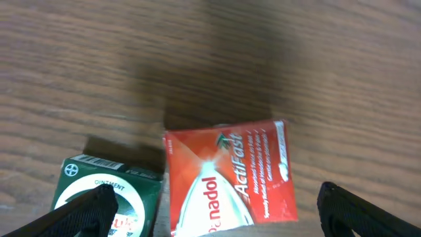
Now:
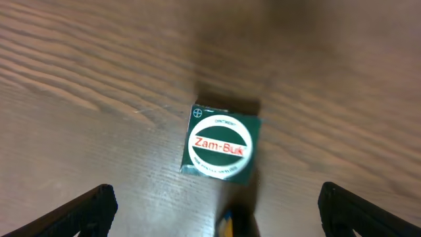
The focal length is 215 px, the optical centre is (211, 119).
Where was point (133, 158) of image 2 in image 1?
out of view
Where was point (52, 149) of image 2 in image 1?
out of view
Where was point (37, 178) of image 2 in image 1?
out of view
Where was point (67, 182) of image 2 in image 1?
out of view
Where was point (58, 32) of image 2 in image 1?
out of view
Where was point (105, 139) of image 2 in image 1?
out of view
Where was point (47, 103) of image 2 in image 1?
out of view
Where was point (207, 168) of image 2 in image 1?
out of view
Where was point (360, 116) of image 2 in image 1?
hidden
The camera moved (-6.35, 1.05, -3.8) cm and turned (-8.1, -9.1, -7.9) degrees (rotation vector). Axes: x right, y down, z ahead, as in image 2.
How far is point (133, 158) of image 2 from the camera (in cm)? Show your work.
Same point in image 1: out of view, so can't triangulate
Estimated depth ≈ 22.2 cm
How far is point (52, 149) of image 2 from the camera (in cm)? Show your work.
Same point in image 1: out of view, so can't triangulate
Estimated depth ≈ 22.5 cm
